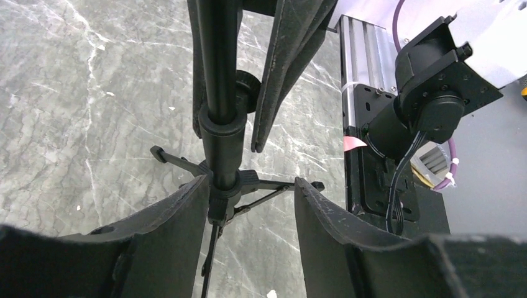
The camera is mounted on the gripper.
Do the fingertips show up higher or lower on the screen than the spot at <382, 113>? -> Lower.
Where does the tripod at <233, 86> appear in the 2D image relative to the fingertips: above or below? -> Above.
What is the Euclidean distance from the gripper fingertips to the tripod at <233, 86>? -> Approx. 2.7 inches.
